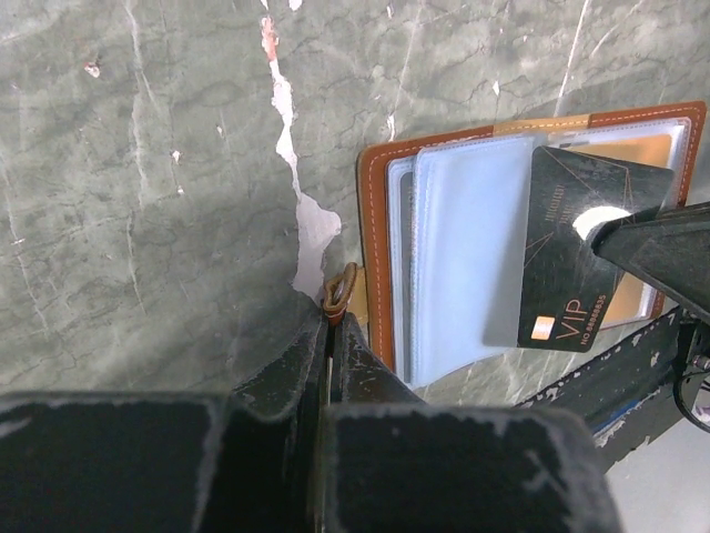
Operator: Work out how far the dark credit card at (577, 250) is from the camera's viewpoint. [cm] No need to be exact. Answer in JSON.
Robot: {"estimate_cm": 18}
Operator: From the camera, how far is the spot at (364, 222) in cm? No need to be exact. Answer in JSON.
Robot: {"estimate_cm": 15}
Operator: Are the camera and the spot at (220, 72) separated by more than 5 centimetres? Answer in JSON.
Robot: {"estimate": true}
